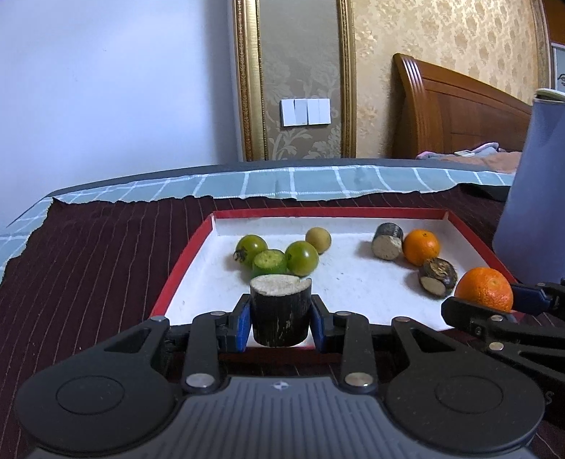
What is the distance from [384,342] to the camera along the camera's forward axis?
90 millimetres

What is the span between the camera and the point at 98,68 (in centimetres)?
61.7

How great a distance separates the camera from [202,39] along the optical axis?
0.691 meters

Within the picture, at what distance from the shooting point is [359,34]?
0.794 m

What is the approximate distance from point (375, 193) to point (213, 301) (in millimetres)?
304

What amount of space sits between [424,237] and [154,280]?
29.5 cm

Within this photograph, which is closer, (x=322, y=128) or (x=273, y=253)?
(x=273, y=253)

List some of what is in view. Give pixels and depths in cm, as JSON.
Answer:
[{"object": "checked teal cloth", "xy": [283, 181], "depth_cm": 50.8}, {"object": "tan round fruit", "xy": [318, 240], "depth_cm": 28.8}, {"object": "dark sugarcane stub", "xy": [280, 310], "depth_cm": 12.5}, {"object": "wooden headboard", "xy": [457, 114], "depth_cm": 98.3}, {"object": "dark striped cloth", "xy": [84, 270], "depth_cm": 28.4}, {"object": "red tray", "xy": [182, 259], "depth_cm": 24.5}]

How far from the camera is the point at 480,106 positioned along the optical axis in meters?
1.033

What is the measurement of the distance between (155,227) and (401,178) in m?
0.464

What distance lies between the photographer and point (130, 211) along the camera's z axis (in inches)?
16.61

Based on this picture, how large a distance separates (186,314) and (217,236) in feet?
0.428

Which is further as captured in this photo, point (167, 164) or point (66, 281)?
point (167, 164)

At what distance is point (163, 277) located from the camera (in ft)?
0.902

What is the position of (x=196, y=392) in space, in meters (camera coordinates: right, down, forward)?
(-0.021, 0.040, 0.056)

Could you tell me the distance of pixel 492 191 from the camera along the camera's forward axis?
0.428 meters

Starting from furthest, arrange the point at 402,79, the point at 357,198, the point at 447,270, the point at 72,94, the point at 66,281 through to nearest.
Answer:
the point at 402,79
the point at 72,94
the point at 357,198
the point at 66,281
the point at 447,270

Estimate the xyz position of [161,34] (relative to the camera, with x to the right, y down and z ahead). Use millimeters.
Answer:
(-388, -634, 641)
